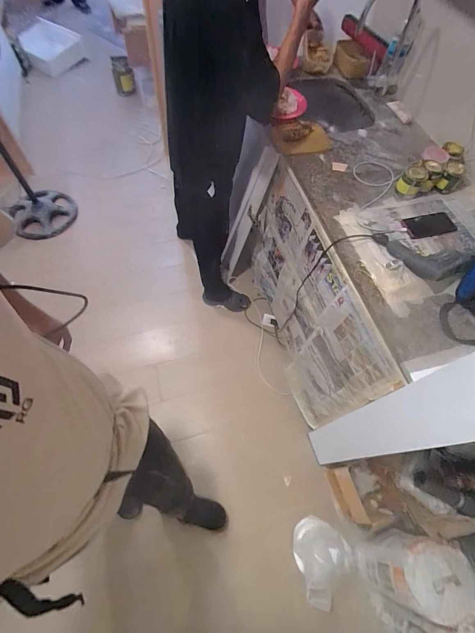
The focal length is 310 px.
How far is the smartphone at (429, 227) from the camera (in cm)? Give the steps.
Opposite edges: (405, 230), (453, 222)
True size parallel to the image plane ≈ 14.6 cm
Apparent size = √((453 − 405)² + (230 − 222)²) = 49 px
Depth = focal length × true size / apparent size = 310 × 14.6 / 49 = 92.4 cm
